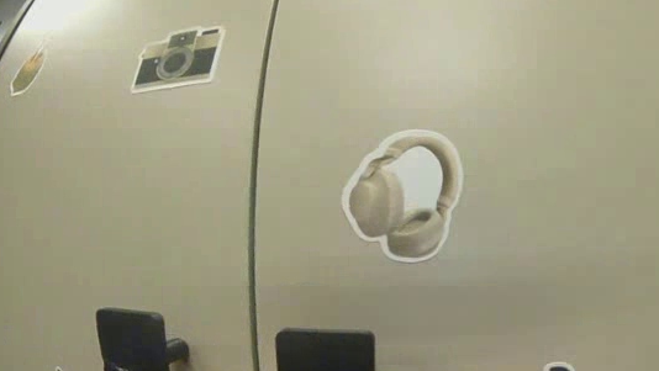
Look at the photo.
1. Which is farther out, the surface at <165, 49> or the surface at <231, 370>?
the surface at <165, 49>
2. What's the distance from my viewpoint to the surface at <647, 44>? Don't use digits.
six inches
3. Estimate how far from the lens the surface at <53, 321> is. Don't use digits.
seven inches
